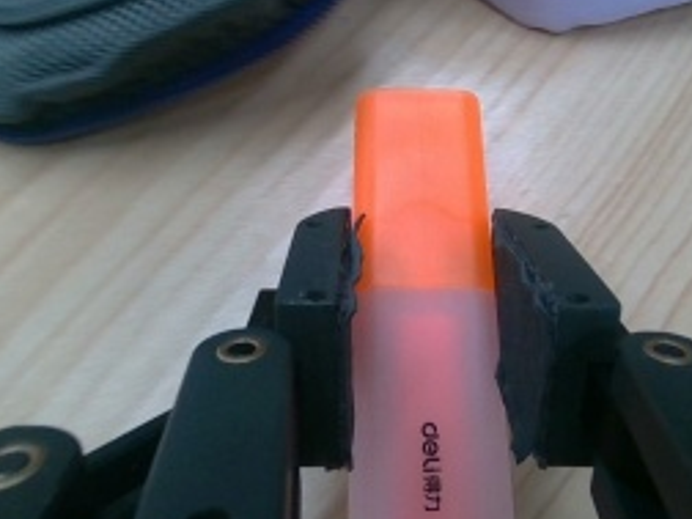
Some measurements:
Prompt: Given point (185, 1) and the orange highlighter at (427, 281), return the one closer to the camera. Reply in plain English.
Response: The orange highlighter at (427, 281) is closer.

